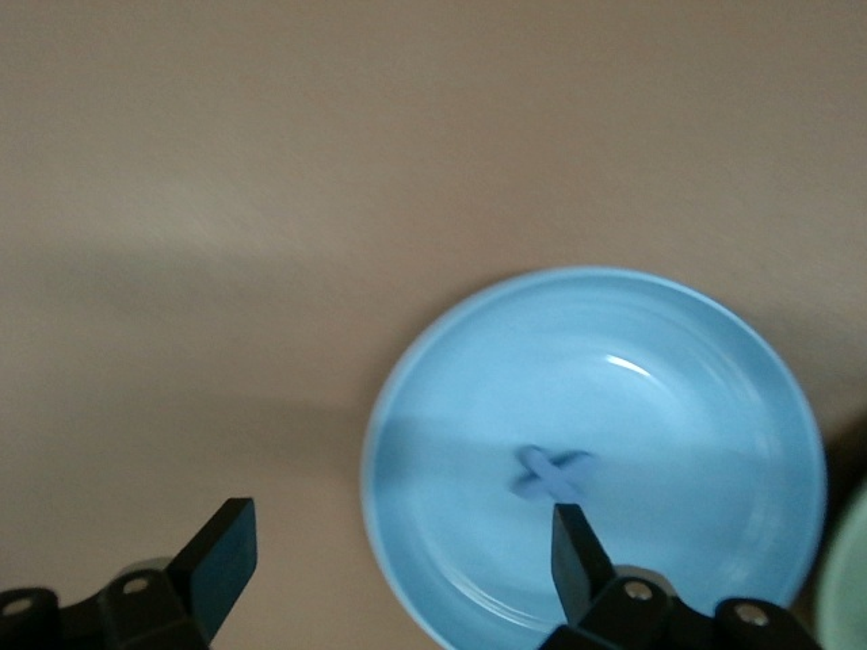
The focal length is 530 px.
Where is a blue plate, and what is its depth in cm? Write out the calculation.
Location: (610, 392)
Edge pixels: (363, 490), (809, 413)
Size in the image = sqrt((809 - 363)**2 + (490 - 413)**2) = 453 px
True size ~ 19.3 cm
Depth = focal length * true size / size in the image = 530 * 19.3 / 453 = 22.6 cm
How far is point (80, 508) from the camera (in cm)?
28.1
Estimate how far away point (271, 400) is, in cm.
26.6
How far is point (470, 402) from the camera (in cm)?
25.0
